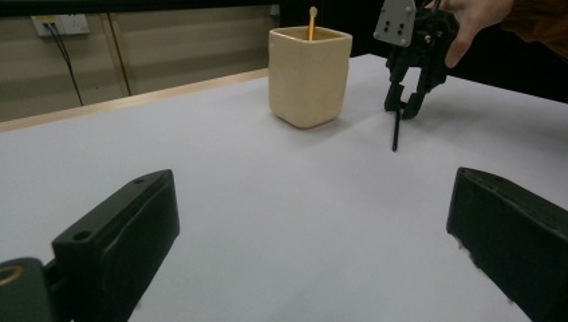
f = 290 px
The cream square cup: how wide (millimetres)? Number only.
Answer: 98
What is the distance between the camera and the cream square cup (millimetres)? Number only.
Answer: 323
